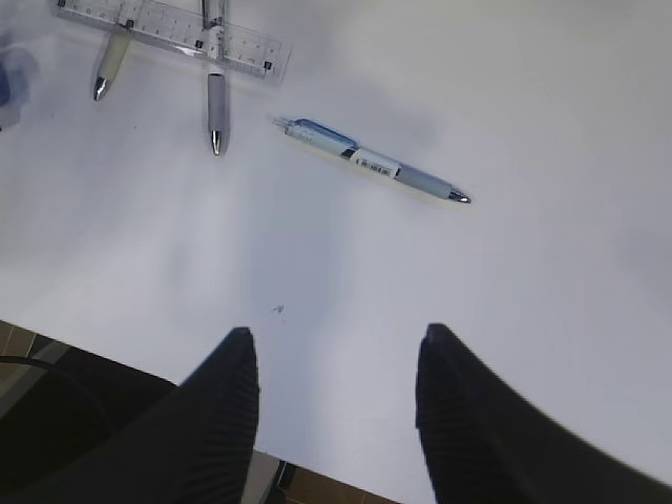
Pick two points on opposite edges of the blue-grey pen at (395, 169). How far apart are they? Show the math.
Actual size ≈ 14.9 cm
Edges: (275, 117), (470, 202)
Apparent size = √((470 − 275)² + (202 − 117)²) = 213 px
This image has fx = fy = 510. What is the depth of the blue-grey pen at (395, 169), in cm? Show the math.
Depth = focal length × actual size / apparent size = 510 × 14.9 / 213 = 35.7 cm
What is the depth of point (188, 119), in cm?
36.8
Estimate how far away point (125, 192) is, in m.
0.367
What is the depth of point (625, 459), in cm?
35.5
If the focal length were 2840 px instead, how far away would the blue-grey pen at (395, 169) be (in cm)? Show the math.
Depth = focal length × actual size / apparent size = 2840 × 14.9 / 213 = 198.7 cm
